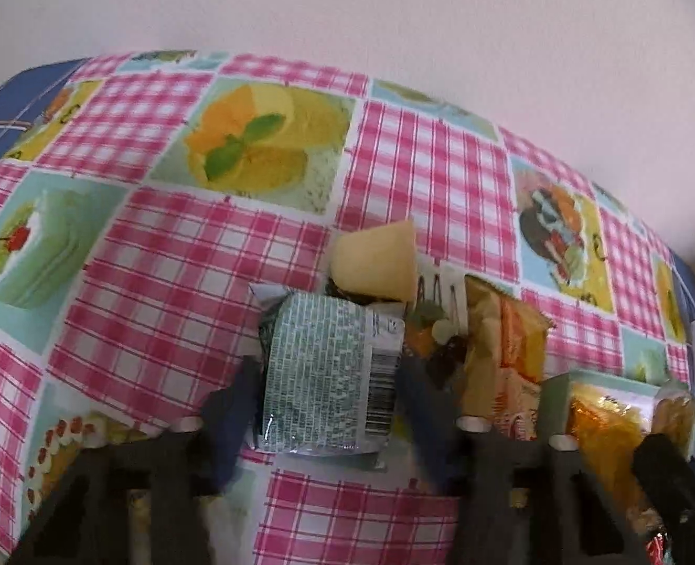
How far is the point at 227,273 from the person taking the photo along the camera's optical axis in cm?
14.6

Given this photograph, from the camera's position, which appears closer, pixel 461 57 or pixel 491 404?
pixel 491 404

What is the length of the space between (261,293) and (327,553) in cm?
11.5

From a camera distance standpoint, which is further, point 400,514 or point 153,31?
point 153,31

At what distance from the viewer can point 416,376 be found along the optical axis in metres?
0.103

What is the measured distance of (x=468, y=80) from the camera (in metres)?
0.226

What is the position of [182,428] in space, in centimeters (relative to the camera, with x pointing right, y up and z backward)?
(-4.3, -3.9, -7.1)

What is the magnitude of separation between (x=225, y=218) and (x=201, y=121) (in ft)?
0.290

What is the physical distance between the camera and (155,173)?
163 mm

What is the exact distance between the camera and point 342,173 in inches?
7.32

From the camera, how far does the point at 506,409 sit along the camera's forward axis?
10.7 cm

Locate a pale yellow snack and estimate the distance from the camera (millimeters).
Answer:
(377, 262), 131 millimeters

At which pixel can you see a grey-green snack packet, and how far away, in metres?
(328,377), 0.109 metres

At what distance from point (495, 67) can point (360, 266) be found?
0.228 meters

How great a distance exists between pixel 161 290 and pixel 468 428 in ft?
0.453

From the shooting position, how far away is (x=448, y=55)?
211mm

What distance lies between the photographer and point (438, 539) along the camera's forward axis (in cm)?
10.8

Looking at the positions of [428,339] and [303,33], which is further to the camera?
[303,33]

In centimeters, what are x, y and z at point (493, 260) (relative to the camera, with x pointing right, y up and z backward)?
(9.1, 1.3, -18.4)
